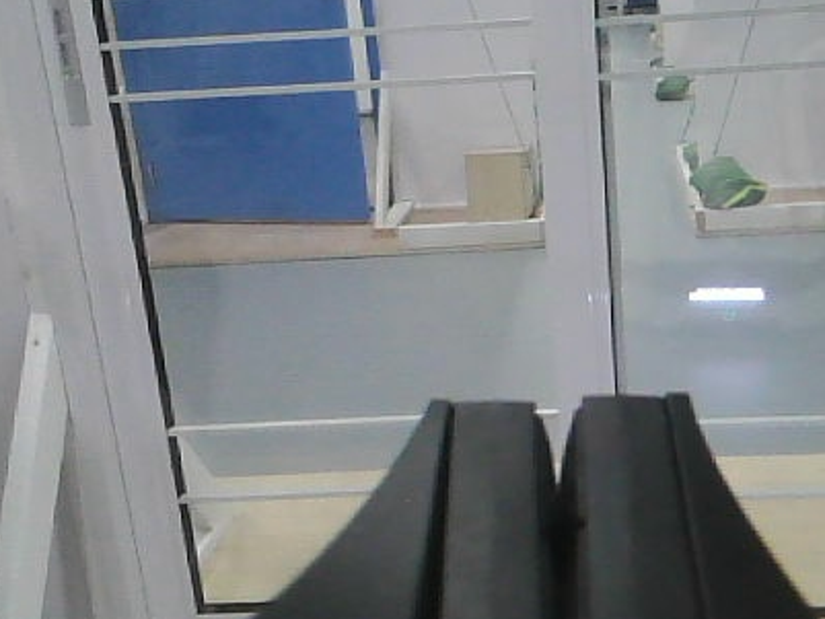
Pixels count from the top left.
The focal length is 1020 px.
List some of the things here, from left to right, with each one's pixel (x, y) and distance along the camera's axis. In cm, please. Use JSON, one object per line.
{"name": "cardboard box", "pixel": [500, 184], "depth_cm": 132.8}
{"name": "green bag", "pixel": [671, 87], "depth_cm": 127.6}
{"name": "green bag", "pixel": [721, 184], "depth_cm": 130.5}

